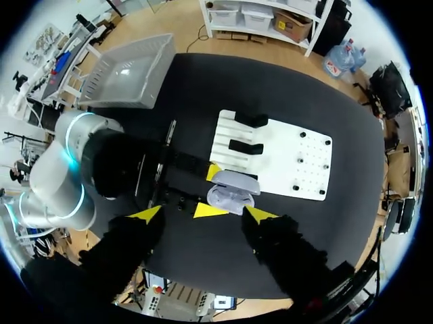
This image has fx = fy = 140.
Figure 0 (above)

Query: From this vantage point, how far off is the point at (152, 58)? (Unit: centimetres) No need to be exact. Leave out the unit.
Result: 37
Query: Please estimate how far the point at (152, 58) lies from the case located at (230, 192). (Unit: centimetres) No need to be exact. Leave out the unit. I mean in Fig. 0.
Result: 48
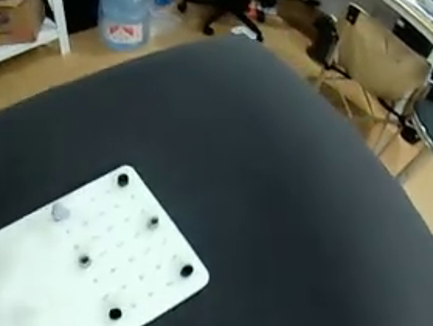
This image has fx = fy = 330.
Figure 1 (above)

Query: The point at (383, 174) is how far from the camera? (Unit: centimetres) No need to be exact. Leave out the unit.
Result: 49
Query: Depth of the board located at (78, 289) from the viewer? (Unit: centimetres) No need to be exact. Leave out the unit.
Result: 27
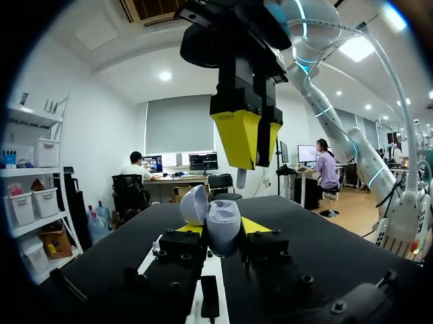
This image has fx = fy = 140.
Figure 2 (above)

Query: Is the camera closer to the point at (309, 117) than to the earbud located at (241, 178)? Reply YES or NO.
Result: NO
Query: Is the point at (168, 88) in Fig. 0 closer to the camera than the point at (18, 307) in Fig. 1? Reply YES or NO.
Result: NO
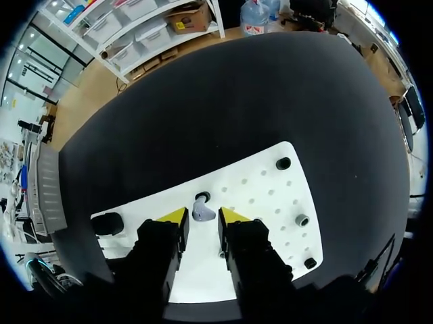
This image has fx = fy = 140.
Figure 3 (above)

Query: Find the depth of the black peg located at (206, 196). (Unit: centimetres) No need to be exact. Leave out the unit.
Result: 13
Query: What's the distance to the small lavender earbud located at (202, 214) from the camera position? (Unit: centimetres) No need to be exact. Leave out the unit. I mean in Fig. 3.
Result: 9
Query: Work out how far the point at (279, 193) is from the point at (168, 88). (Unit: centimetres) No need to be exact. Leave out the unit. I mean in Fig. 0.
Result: 38
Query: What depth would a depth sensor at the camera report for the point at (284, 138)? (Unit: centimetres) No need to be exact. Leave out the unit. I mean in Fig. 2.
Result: 294
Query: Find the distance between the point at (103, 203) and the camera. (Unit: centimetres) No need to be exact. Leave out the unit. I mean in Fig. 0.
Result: 34
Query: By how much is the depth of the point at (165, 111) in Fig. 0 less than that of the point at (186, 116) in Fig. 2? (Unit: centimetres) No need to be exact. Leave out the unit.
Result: 256
